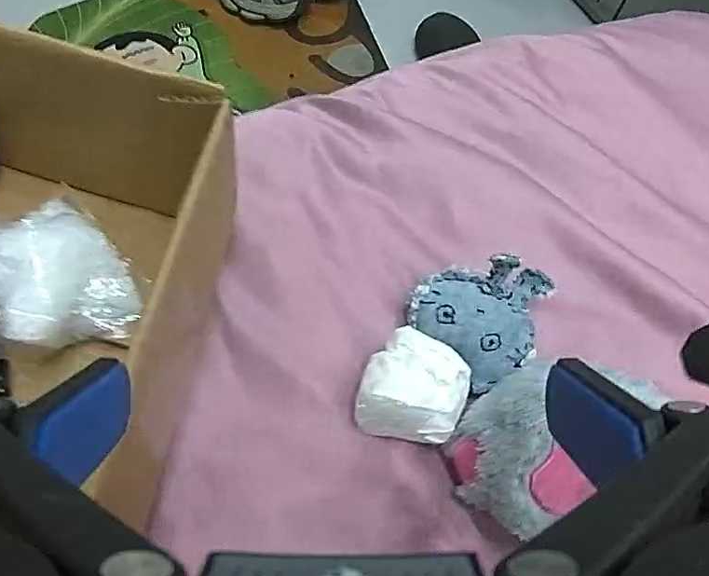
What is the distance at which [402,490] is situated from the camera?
0.283 m

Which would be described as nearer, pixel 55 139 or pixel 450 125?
pixel 55 139

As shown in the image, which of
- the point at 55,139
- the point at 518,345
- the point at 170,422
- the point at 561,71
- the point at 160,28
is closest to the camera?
the point at 170,422

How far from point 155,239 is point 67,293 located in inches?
2.31

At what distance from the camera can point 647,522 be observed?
0.071 metres

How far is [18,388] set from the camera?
26.7 centimetres

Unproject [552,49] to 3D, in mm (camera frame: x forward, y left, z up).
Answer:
(437, -135, 158)

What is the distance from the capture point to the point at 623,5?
1199 mm

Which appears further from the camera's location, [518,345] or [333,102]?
[333,102]

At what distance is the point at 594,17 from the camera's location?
4.129 feet

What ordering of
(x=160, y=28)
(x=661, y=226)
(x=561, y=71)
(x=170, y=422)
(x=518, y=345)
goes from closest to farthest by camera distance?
(x=170, y=422)
(x=518, y=345)
(x=661, y=226)
(x=561, y=71)
(x=160, y=28)

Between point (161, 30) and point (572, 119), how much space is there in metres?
0.793

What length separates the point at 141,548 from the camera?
6.7 cm

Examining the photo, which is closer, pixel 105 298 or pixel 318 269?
pixel 105 298

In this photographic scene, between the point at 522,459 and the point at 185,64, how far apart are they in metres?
0.879

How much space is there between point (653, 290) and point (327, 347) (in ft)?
0.577

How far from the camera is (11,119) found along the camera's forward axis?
0.905ft

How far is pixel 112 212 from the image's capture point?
31.0 cm

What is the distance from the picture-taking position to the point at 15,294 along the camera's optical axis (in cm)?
24.8

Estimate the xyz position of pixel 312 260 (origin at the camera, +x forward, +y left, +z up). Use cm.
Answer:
(32.9, 2.0, 1.3)

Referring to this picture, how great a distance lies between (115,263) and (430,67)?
0.772 feet

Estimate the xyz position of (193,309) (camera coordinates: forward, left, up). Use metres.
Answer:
(0.259, 0.061, -0.009)

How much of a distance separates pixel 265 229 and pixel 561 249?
15.3 centimetres
